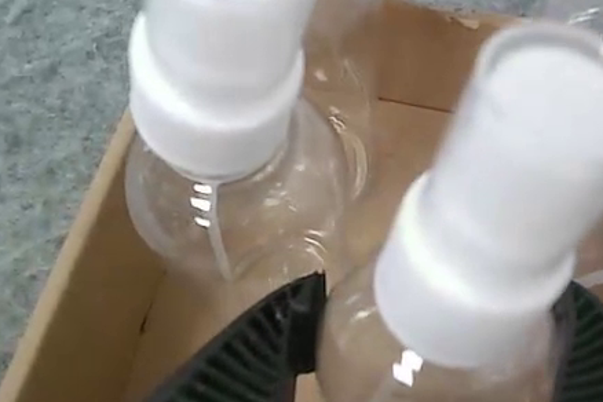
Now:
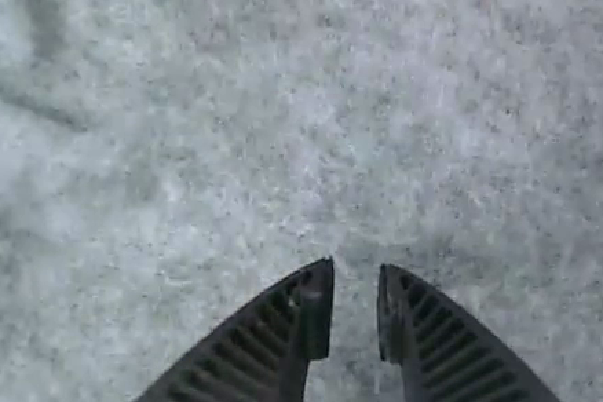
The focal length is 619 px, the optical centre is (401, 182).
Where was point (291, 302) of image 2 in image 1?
on the gripper
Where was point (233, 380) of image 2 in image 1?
on the gripper
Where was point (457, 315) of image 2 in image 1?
on the gripper
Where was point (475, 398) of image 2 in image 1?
on the gripper
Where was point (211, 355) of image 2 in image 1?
on the gripper
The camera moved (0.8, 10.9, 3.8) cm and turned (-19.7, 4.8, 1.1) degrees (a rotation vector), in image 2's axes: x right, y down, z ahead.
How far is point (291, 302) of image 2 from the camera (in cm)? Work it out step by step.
Same point in image 1: it moves with the camera, so can't triangulate
Depth by eye ~ 11.5 cm
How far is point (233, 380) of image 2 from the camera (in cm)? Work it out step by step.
Same point in image 1: it moves with the camera, so can't triangulate
Depth by eye ~ 9.5 cm
